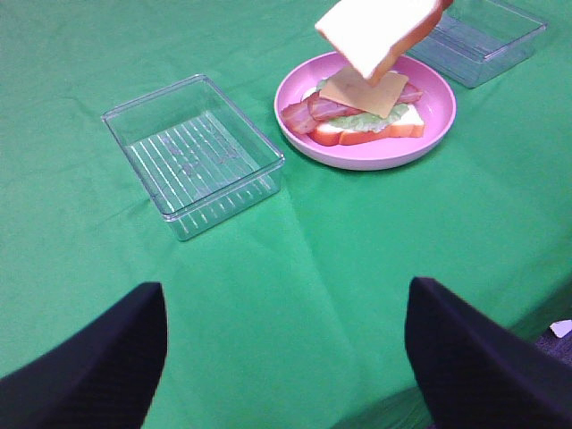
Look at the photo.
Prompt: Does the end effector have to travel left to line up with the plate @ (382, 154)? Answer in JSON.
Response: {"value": false}

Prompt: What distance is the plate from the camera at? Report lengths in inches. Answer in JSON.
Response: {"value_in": 20}

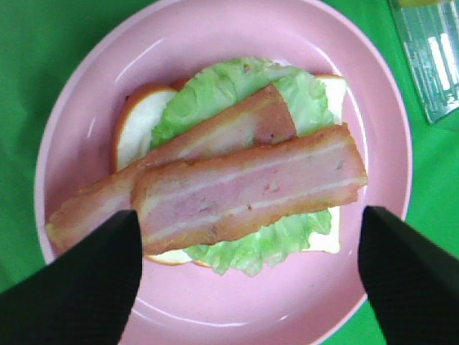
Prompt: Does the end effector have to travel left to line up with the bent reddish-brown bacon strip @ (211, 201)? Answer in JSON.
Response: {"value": true}

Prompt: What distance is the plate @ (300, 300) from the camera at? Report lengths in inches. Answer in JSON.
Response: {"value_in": 10}

